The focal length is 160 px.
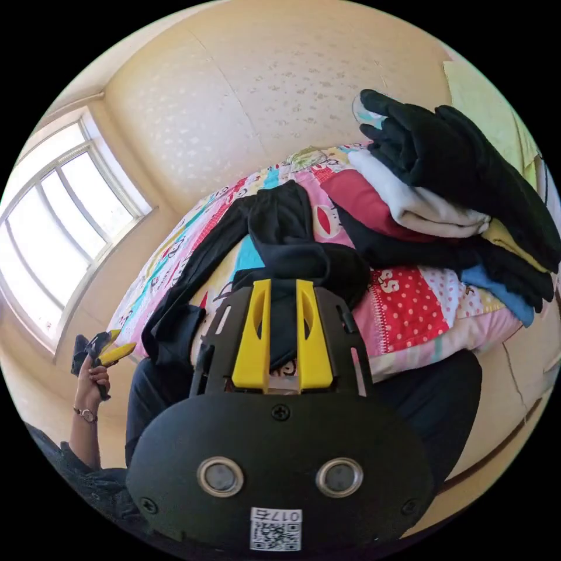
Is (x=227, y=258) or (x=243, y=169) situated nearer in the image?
(x=227, y=258)

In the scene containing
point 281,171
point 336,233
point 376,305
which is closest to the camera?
point 376,305

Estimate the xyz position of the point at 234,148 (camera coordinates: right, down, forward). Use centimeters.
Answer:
(-50.5, -148.2, 134.8)

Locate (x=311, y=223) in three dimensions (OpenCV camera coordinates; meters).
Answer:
(0.092, -0.191, 0.475)

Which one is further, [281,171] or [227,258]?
[281,171]

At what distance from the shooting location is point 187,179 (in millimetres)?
1580

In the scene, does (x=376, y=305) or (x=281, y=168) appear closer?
(x=376, y=305)

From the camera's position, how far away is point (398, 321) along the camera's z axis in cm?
21.8

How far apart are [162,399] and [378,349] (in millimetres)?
467

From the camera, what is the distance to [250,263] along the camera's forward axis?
453mm

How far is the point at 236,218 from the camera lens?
0.713 m

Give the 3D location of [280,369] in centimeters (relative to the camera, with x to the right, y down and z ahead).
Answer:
(-0.1, 12.4, 22.7)

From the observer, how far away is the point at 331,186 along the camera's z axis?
1.440ft

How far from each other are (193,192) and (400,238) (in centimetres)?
227.8

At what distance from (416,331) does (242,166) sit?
2024 millimetres

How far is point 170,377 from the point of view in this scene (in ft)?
1.047

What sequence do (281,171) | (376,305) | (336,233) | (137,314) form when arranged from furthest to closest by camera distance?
(281,171), (137,314), (336,233), (376,305)

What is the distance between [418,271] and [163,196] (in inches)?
104.50

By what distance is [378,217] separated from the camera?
0.229 m

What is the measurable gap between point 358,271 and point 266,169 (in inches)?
69.44

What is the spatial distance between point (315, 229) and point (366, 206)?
0.204 metres

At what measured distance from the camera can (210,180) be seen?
1621mm

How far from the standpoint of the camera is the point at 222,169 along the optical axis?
1526 mm
